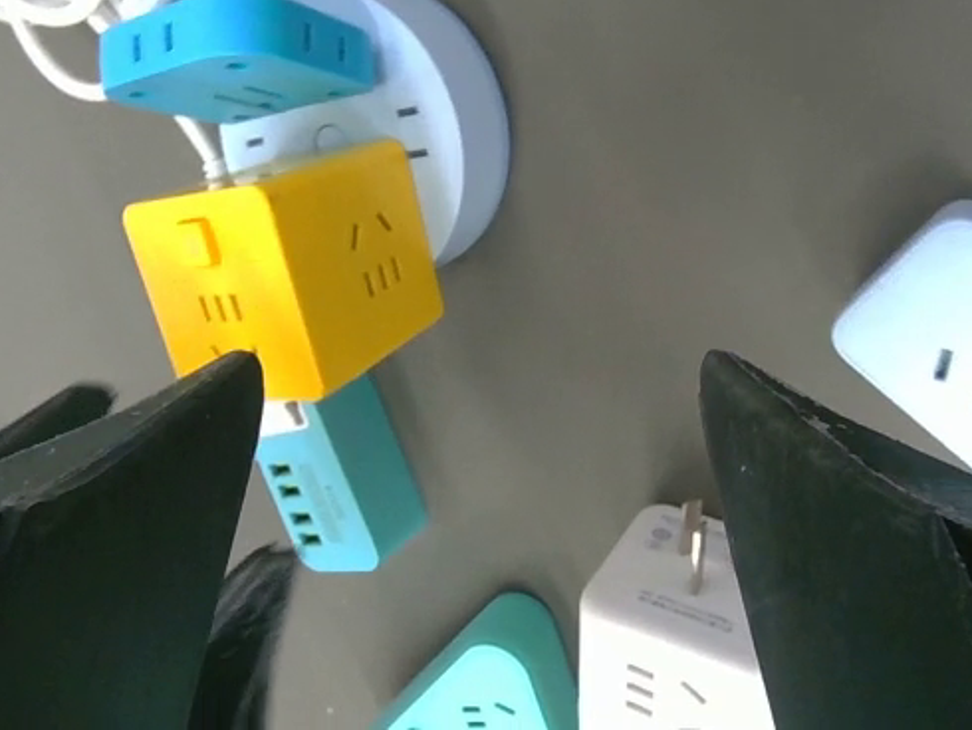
Q1. Suppose a toy car drives from the blue plug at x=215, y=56 straight to the photo's left side. Does it have to cross the middle of the photo? Return JSON.
A1. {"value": "no"}

Q2. Say someone nudges the blue plug straight toward the middle of the picture. Would it slide left or right? Return JSON.
A2. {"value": "right"}

Q3. If y counts upward from the bottom of the image, does min(y of the yellow cube at x=298, y=264, y of the blue plug) equal the y of the yellow cube at x=298, y=264? Return JSON.
A3. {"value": "yes"}

Q4. If a banner gradually covered the image from the bottom up, which of the blue plug or the yellow cube at x=298, y=264 would be hidden first? Return JSON.
A4. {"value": "the yellow cube"}

